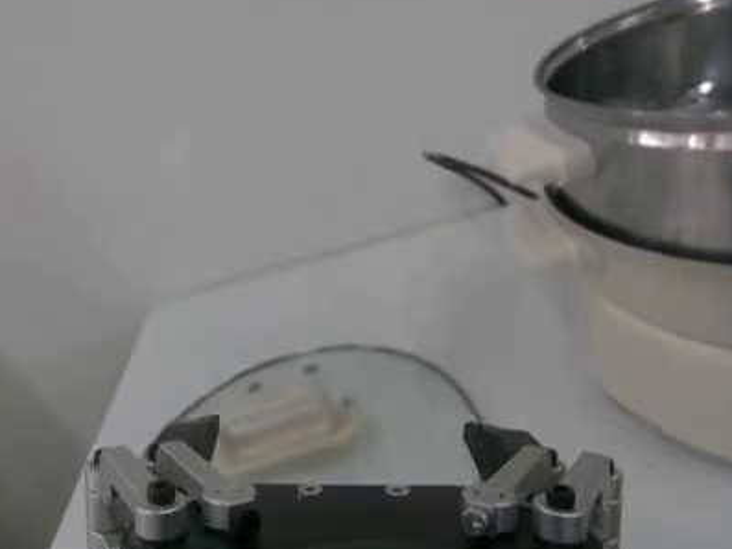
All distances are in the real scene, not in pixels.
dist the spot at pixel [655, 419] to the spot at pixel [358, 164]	16.3 inches
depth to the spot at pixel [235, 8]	23.8 inches
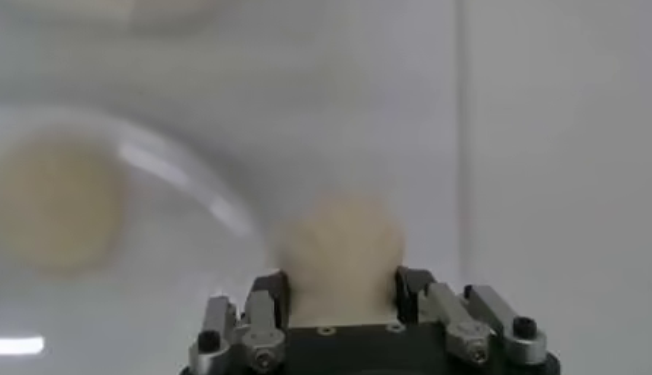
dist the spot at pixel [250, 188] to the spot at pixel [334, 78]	4.9 inches
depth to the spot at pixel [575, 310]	20.7 inches
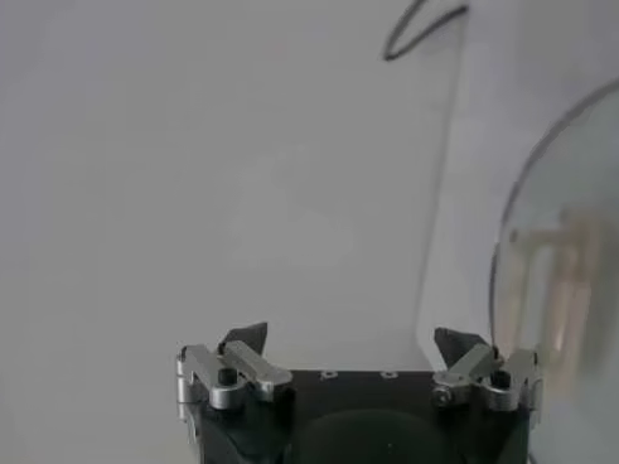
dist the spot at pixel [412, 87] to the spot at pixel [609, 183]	12.9 inches
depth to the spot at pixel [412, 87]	21.2 inches
